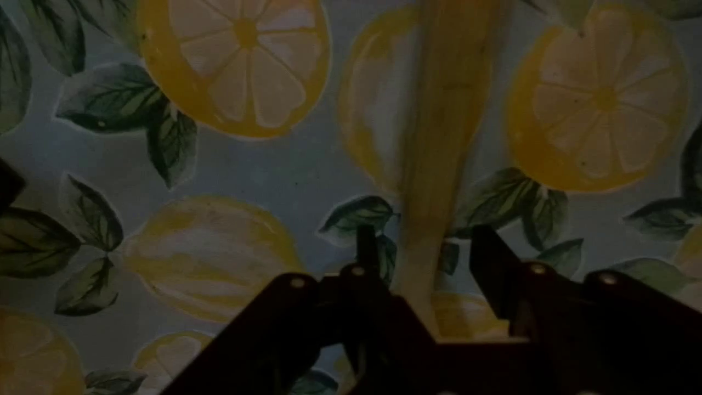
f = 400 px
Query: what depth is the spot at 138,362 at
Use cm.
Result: approx. 21.2 cm
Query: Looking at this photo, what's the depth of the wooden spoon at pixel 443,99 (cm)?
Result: approx. 16.8 cm
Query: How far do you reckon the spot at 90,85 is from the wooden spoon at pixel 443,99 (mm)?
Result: approx. 146 mm
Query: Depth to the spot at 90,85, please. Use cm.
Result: approx. 16.5 cm
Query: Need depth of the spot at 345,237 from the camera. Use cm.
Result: approx. 18.8 cm
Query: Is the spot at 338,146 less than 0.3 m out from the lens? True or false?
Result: true
